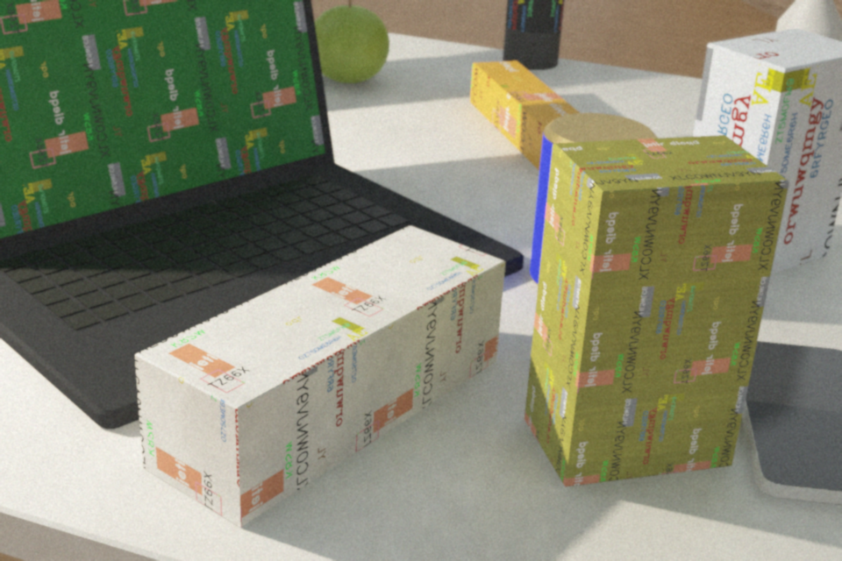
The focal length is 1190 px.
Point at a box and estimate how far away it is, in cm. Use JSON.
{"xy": [517, 104], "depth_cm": 102.7}
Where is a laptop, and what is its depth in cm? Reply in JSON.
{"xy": [167, 180], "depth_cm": 86.0}
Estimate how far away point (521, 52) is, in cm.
124.7
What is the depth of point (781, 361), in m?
0.711
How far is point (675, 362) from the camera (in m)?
0.584
